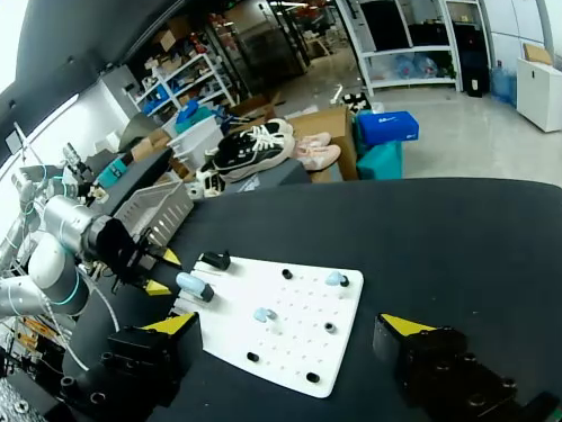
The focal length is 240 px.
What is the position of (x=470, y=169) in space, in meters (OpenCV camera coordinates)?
(1.254, -0.310, 1.202)

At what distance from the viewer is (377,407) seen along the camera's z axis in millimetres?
158

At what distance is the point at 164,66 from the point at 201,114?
1.842 metres

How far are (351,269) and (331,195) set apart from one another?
0.157m

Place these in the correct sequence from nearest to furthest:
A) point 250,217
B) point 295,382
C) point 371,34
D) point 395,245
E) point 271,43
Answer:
1. point 295,382
2. point 395,245
3. point 250,217
4. point 371,34
5. point 271,43

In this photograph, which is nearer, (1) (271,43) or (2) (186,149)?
(2) (186,149)

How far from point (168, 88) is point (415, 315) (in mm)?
4564

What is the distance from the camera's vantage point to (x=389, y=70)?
238.9 centimetres

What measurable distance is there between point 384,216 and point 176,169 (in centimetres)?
195.4

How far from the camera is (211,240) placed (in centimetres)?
46.7

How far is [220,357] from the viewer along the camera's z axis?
0.867 feet

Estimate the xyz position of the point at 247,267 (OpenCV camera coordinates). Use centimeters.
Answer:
(-5.3, 8.7, 36.0)

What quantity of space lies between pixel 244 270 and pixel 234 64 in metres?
3.444

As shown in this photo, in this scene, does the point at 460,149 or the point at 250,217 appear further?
the point at 460,149

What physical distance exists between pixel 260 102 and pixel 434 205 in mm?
2783

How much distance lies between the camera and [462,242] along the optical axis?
0.240m

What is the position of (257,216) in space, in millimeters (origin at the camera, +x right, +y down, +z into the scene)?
(-46, 11, 457)

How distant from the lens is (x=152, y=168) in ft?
4.460

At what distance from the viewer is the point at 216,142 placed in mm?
1904

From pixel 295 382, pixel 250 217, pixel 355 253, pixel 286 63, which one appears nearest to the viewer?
pixel 295 382

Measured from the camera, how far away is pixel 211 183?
97.8cm

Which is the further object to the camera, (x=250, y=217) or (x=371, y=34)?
(x=371, y=34)

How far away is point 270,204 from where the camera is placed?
46.6cm
